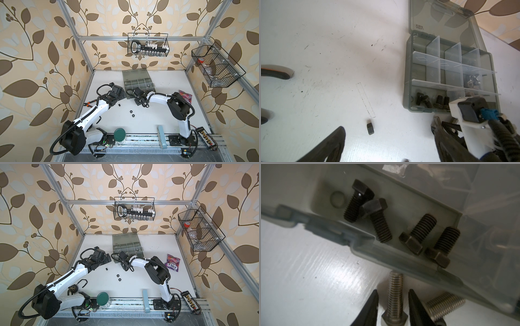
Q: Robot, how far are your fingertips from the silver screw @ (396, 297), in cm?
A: roughly 0.8 centimeters
